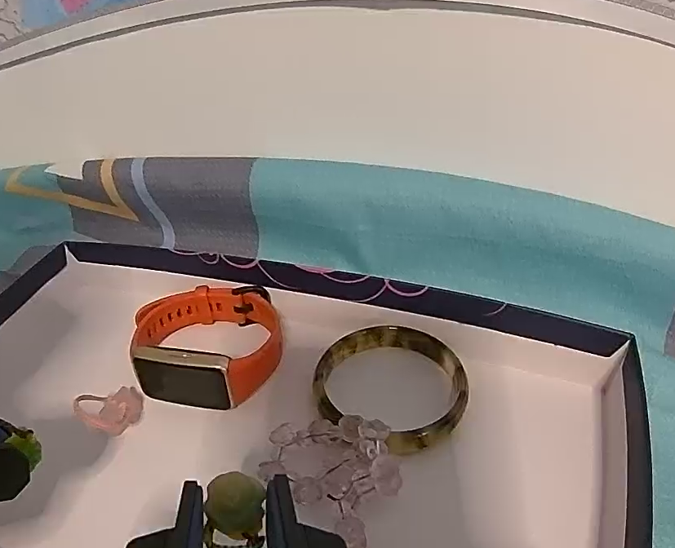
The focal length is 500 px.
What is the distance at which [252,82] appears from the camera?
0.280 m

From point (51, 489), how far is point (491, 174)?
0.855 feet

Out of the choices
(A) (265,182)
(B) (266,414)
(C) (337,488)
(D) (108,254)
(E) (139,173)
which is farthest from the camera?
(E) (139,173)

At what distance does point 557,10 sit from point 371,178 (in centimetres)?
14.0

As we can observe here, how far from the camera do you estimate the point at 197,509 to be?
0.318 feet

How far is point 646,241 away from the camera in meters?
0.228

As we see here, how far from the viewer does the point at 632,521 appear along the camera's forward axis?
124mm

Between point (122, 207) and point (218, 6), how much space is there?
161 millimetres

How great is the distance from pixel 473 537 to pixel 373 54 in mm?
228

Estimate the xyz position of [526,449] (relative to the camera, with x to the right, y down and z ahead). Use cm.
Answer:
(7.4, 6.2, 17.1)

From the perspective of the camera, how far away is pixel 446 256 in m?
0.270

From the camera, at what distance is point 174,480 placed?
0.163m

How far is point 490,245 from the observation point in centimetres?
25.8

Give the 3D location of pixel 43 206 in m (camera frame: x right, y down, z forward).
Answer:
(-0.236, -0.065, 0.360)

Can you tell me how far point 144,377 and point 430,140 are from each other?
190mm

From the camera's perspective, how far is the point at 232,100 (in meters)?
0.291

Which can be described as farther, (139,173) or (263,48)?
(139,173)

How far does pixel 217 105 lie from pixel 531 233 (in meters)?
0.196

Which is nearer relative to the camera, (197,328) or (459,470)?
(459,470)

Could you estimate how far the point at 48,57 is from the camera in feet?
1.005

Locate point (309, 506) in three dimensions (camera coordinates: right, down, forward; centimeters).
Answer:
(-0.7, 7.5, 15.0)

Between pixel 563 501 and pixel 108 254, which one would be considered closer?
pixel 563 501

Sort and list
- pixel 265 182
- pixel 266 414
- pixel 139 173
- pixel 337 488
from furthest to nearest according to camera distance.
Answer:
pixel 139 173 > pixel 265 182 > pixel 266 414 > pixel 337 488
